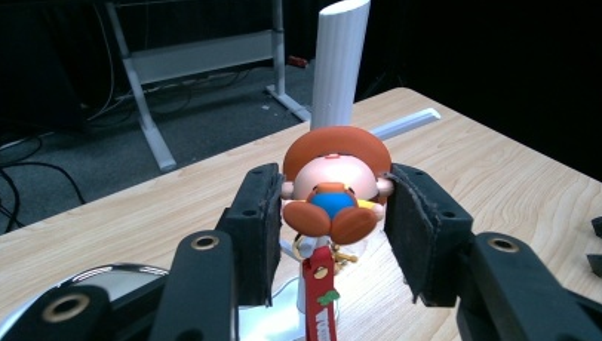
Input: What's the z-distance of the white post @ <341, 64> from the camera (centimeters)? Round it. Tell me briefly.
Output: In camera coordinates, the white post @ <341, 64> has a depth of 13 centimeters.
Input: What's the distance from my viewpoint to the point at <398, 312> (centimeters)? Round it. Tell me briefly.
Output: From where the picture was taken, the point at <398, 312> is about 30 centimeters away.
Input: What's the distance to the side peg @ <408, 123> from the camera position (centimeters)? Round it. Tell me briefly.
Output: The depth of the side peg @ <408, 123> is 15 centimeters.
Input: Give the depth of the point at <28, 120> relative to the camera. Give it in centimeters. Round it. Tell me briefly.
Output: The point at <28, 120> has a depth from the camera of 145 centimeters.
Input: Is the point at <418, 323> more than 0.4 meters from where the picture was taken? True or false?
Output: False
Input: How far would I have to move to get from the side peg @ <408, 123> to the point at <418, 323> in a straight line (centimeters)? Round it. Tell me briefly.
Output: The 3D distance between the side peg @ <408, 123> and the point at <418, 323> comes to 22 centimeters.
